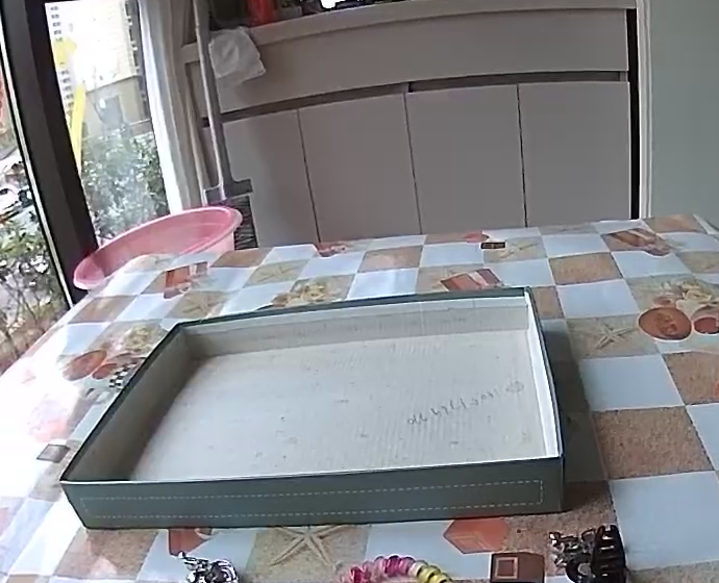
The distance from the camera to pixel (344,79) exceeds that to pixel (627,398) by 124 centimetres.
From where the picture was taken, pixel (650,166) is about 145 centimetres away.
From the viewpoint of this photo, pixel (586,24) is 144 centimetres away.
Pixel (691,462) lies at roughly 31 centimetres from the camera.
